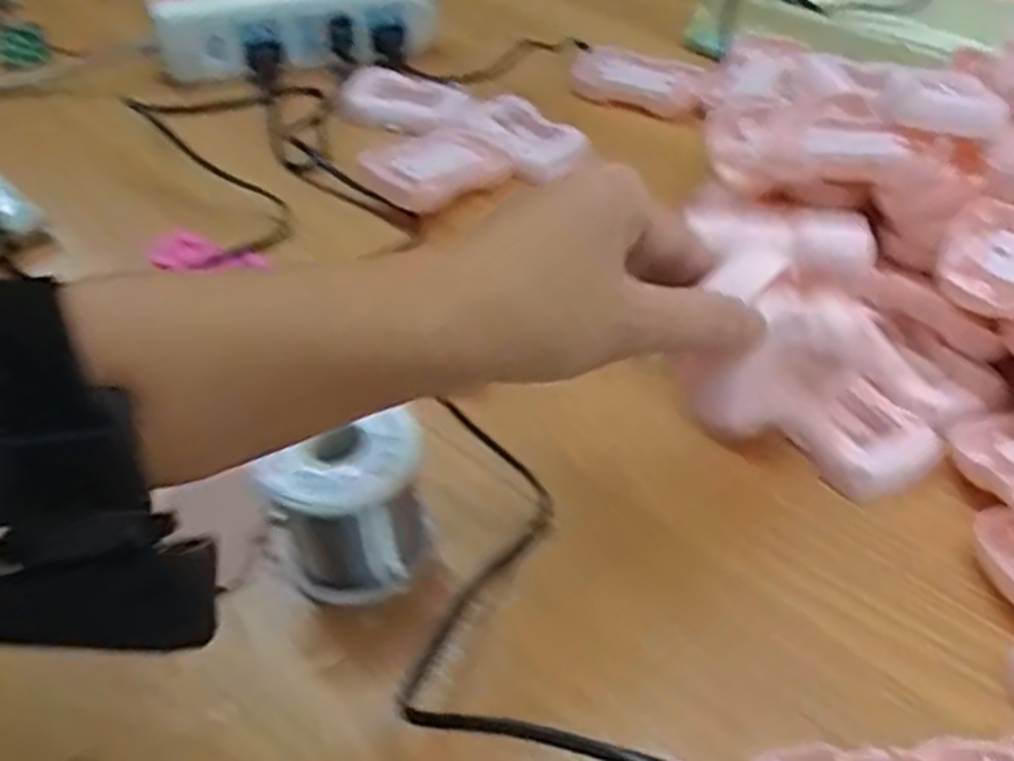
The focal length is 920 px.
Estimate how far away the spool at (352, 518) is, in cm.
36.5
